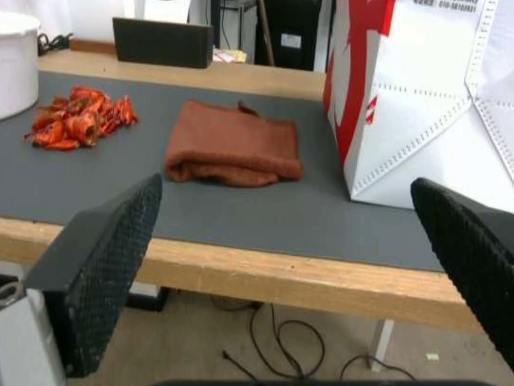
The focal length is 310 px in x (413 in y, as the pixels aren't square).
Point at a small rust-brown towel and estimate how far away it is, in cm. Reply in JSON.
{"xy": [234, 147], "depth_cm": 38.1}
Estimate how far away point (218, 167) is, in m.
0.356
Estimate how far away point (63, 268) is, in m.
0.075
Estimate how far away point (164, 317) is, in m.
1.222
